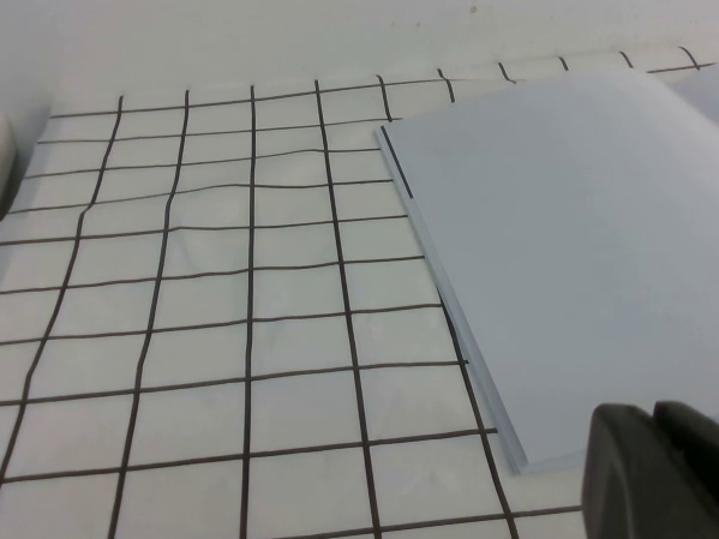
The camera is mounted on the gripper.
Distance of the surface at 635,76 from the lens, in centimetres? Number only.
Answer:
54.3
distance camera the surface at 628,286
Report lengths in centimetres. Number only.
Answer:
37.0
The surface at 209,329 vs the surface at 159,462, which is nearer the lens?
Answer:
surface at 159,462
Of the surface at 143,17 and the surface at 694,285, which has the smaller depth?
Answer:
surface at 694,285
Where along the depth axis is the surface at 259,223, counting from the camera, in centimetres? Number only.
Answer:
43.7
Straight-line distance, the surface at 259,223 to the surface at 143,17, in centimetres? Number only.
Answer:
19.9
